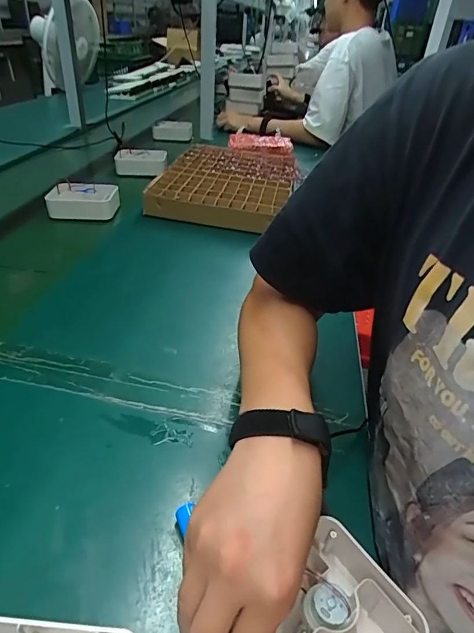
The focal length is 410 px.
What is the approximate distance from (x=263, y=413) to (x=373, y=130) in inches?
8.42

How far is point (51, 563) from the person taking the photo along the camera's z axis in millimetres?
314

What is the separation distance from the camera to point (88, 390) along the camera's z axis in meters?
0.455

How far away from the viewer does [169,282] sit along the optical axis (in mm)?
712

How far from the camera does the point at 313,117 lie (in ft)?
4.362

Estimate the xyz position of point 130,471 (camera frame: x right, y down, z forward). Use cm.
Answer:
(-9.9, 14.3, 38.3)

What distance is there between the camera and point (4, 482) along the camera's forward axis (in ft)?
1.179

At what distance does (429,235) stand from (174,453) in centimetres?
29.5

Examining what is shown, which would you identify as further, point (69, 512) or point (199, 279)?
point (199, 279)

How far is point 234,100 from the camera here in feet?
5.010

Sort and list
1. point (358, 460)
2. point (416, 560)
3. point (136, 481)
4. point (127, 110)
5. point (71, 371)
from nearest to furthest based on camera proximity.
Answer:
point (416, 560) → point (136, 481) → point (358, 460) → point (71, 371) → point (127, 110)

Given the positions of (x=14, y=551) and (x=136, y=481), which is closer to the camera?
(x=14, y=551)

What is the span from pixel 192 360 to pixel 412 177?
0.325 m

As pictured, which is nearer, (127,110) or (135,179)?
(135,179)

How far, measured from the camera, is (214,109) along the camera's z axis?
1.483 m

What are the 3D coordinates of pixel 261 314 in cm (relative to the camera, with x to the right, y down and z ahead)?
(2.4, -0.2, 40.1)

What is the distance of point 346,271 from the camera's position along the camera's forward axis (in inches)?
13.14

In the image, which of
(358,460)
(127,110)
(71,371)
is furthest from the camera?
(127,110)

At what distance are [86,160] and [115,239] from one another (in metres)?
0.559

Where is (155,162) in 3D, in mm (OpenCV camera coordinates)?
(-208, -395, 1060)

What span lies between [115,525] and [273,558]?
173mm

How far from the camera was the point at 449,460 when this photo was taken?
247mm

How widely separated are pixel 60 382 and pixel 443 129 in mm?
423
